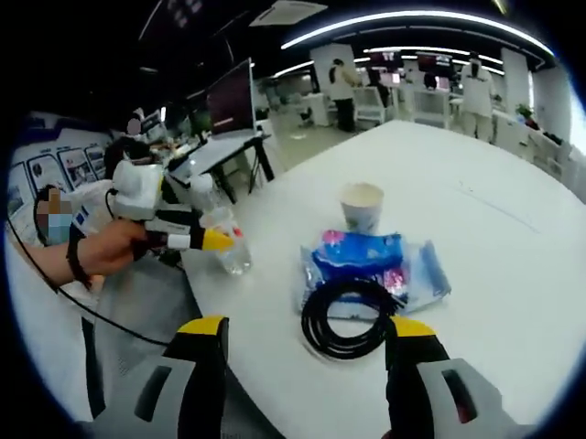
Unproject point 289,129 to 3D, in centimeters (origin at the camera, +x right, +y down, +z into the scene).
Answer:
(-27.9, -226.8, 402.9)

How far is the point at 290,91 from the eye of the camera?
392.6cm

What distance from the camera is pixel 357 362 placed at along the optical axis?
0.183 meters

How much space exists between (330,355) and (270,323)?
100 millimetres

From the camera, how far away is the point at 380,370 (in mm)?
167

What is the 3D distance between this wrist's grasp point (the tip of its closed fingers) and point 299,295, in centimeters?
15.4

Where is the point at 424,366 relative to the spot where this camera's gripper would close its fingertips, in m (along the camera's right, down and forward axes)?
(0.035, -0.003, -0.080)

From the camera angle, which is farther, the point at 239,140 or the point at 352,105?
the point at 352,105

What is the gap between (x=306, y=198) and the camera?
461mm

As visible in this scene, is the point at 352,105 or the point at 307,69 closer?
the point at 352,105

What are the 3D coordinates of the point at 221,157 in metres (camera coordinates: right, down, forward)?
(-0.213, -0.187, 0.457)

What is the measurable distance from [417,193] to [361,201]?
21.4cm

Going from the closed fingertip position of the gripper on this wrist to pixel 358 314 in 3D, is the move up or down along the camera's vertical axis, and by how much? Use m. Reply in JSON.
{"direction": "down", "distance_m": 0.055}

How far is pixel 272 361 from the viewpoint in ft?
0.672

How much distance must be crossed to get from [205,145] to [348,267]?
714 mm

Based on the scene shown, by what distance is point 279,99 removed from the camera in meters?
4.124

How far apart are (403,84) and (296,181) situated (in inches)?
136.74

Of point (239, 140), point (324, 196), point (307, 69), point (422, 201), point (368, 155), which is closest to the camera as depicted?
point (422, 201)

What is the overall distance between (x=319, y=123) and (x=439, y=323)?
13.468 ft

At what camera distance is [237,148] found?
475 millimetres

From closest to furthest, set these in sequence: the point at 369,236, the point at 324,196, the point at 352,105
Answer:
the point at 369,236, the point at 324,196, the point at 352,105

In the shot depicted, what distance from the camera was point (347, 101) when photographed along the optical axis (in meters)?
2.516

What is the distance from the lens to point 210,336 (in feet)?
0.258

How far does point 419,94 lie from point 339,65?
1.454m

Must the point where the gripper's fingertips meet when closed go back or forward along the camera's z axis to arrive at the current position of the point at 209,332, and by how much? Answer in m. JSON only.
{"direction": "back", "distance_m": 0.046}

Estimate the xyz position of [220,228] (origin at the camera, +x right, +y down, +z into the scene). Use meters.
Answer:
(-0.119, 0.000, 0.265)
